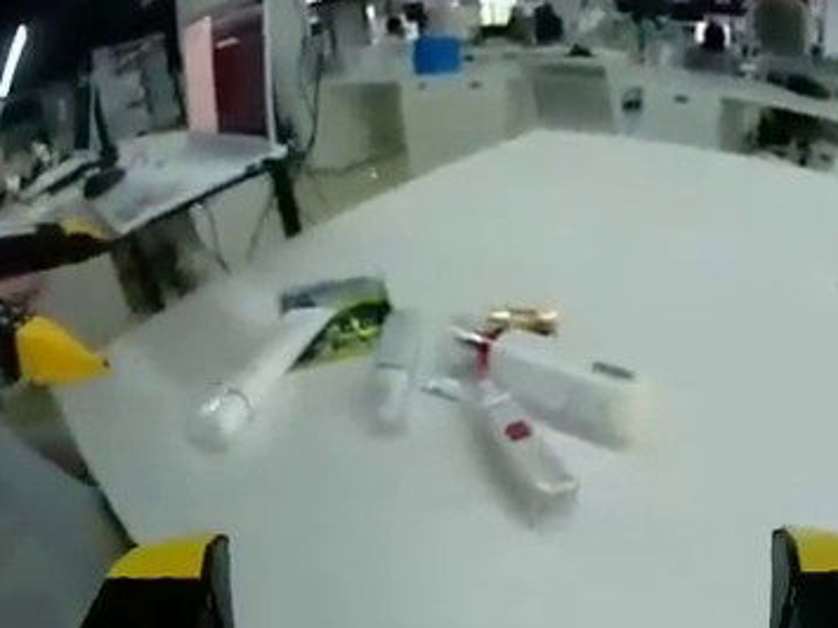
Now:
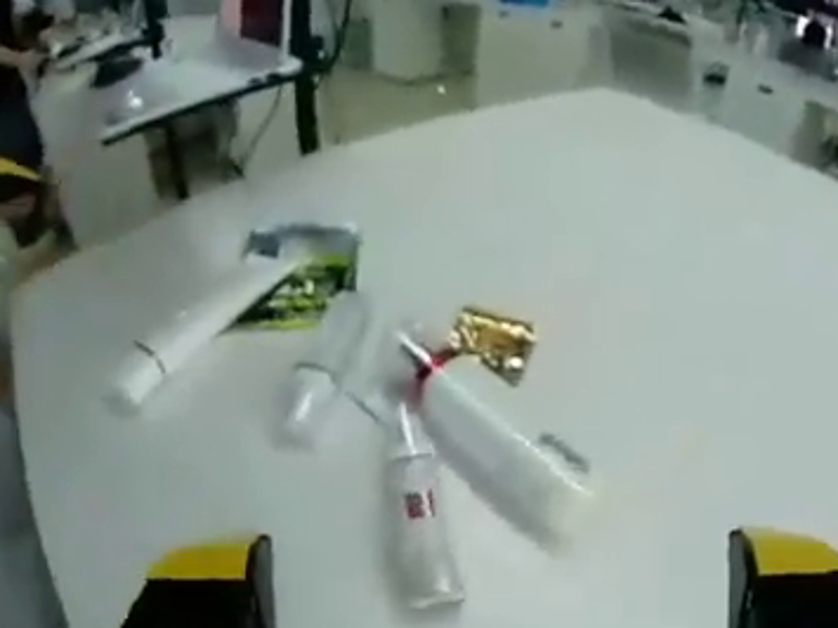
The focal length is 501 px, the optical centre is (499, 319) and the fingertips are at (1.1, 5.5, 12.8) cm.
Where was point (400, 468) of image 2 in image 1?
[490, 415]
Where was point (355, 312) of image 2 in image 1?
[410, 321]
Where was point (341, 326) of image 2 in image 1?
[403, 333]
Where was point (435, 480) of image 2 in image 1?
[523, 415]
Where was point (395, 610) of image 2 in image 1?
[515, 519]
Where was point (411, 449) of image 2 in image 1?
[494, 400]
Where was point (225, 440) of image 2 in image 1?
[324, 444]
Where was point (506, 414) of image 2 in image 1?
[558, 359]
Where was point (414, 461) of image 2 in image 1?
[499, 406]
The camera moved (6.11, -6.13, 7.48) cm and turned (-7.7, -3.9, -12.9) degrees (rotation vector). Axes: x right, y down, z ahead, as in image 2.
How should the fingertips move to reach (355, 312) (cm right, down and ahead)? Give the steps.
Match in image 1: (410, 321)
Lens distortion: small
Without the rotation = (410, 321) rotated by (7.7, 3.9, 12.9) degrees = (453, 238)
Shift in x = 453 − 355 = 98 px
Pixels from centre = 453 − 499 = -46 px
Depth = (focal length × move right − pixels from centre × move ahead) ÷ shift = (501 × 6.11 − (-46) × 7.48) ÷ 98 = (3061.11 − (-344.08)) ÷ 98 = 3405.19 ÷ 98 = 34.7 cm
Right of the camera ≈ -10.3 cm
Down from the camera ≈ -0.5 cm
From the fingertips = (right, down, depth) − fingertips = (-10.3, -0.5, 34.7) − (1.1, 5.5, 12.8) = (-11.4, -6.0, 21.9) cm
Between the fingers? no
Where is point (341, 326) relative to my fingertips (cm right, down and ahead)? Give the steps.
Match in image 1: (403, 333)
Lens distortion: small
Without the rotation = (403, 333) rotated by (7.7, 3.9, 12.9) degrees = (444, 248)
Shift in x = 444 − 341 = 103 px
Pixels from centre = 444 − 499 = -55 px
Depth = (focal length × move right − pixels from centre × move ahead) ÷ shift = (501 × 6.11 − (-55) × 7.48) ÷ 103 = (3061.11 − (-411.4)) ÷ 103 = 3472.51 ÷ 103 = 33.7 cm
Right of the camera ≈ -11.0 cm
Down from the camera ≈ 0.5 cm
From the fingertips = (right, down, depth) − fingertips = (-11.0, 0.5, 33.7) − (1.1, 5.5, 12.8) = (-12.1, -5.0, 20.9) cm
Between the fingers? no
